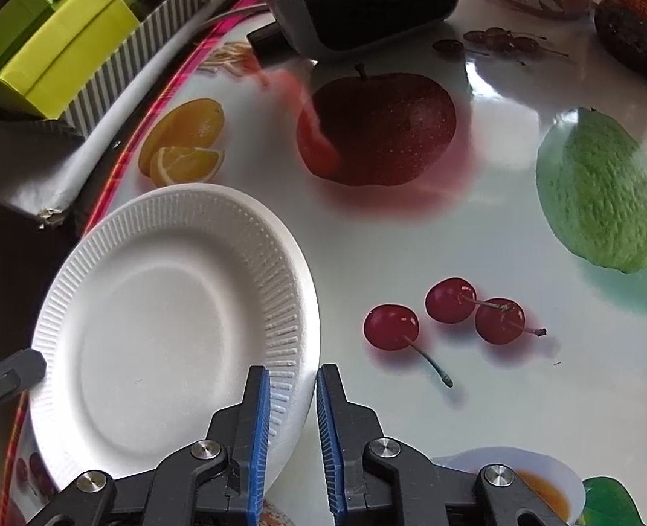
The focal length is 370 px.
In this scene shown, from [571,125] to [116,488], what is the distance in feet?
0.736

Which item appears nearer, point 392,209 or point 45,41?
point 392,209

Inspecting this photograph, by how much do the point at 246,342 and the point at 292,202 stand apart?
67 mm

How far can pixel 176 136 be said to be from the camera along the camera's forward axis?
21.5cm

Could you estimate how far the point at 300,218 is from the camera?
166mm

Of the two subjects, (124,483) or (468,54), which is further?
(468,54)

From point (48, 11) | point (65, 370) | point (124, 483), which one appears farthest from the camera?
point (48, 11)

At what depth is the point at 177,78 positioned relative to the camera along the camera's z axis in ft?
0.827

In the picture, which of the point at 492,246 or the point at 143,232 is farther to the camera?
the point at 143,232

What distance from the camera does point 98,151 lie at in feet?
0.907

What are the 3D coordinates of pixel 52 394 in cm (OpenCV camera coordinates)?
(-14.4, 7.0, 15.2)

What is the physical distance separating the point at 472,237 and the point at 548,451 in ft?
0.289

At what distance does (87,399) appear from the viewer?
0.156 m

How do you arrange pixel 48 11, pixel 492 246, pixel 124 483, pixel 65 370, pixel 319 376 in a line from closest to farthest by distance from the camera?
pixel 124 483
pixel 319 376
pixel 492 246
pixel 65 370
pixel 48 11

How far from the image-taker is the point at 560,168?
0.462 ft

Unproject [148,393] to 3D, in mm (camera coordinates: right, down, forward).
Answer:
(-79, 59, 149)

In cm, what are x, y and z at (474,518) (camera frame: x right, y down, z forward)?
(3.5, 5.5, 6.3)

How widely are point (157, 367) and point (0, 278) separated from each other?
932 mm

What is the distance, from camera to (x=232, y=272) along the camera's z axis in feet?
0.523

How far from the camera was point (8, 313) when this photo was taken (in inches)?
28.46

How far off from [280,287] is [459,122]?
116 mm

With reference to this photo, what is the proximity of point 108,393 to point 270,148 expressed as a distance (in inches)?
5.98

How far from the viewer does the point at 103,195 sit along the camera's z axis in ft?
0.726
